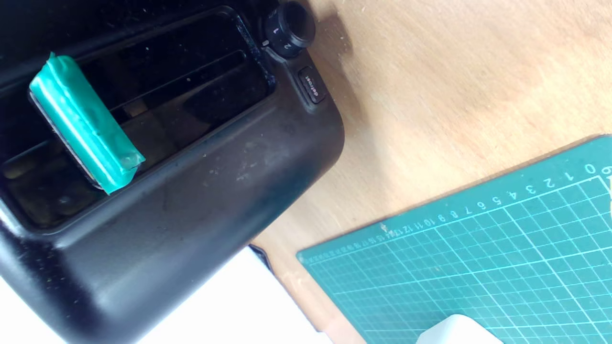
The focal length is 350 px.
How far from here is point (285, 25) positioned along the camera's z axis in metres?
0.22

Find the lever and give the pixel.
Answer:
[86, 124]

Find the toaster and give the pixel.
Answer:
[191, 201]

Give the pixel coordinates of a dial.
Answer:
(289, 24)
